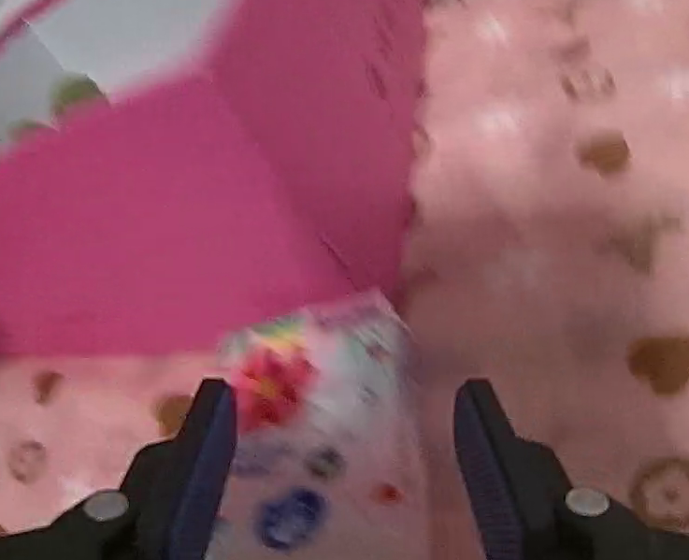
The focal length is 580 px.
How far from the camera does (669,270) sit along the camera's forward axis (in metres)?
0.145

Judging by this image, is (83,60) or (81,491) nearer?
(81,491)

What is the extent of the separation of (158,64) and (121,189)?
29.8 centimetres

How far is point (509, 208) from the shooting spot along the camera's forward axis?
186 mm

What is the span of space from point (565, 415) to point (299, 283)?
0.260 ft

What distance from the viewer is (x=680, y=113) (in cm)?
17.5

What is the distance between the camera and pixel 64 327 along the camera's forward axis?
8.44 inches

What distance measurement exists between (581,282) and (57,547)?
0.145 m

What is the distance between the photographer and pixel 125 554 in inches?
2.80

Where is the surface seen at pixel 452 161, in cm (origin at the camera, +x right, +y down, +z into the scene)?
(4.1, -4.5, 21.4)

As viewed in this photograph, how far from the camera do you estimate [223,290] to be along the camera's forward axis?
0.551 ft

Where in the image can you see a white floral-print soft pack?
(337, 460)

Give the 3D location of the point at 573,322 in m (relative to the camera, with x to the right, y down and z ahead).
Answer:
(0.063, 0.012, 0.150)

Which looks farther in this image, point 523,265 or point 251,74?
point 523,265

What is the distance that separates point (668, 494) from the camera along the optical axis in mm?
110

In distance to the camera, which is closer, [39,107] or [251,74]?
[251,74]

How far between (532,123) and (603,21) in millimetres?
79

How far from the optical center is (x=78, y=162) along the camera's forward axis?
0.129 meters
